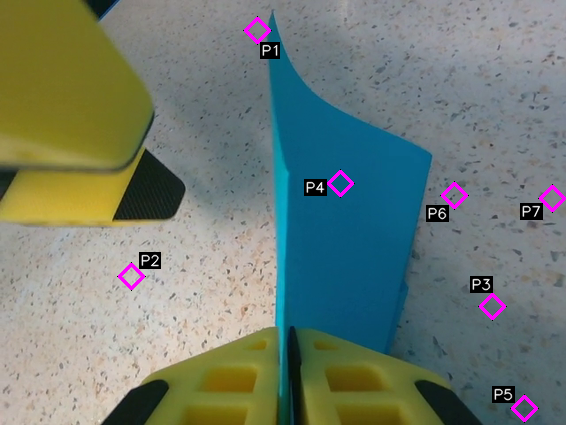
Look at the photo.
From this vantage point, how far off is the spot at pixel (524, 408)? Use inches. 3.9 inches.
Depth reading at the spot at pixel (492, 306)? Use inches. 4.5 inches.
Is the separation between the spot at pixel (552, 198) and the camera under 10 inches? Yes.
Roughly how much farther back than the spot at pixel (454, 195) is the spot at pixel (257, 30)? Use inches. 5.1 inches.
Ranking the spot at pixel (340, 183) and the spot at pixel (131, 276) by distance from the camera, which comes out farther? The spot at pixel (131, 276).
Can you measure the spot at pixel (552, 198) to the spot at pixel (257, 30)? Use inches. 9.2 inches.
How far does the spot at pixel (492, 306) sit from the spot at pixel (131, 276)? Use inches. 7.2 inches.
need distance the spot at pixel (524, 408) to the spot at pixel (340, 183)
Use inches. 4.0 inches.
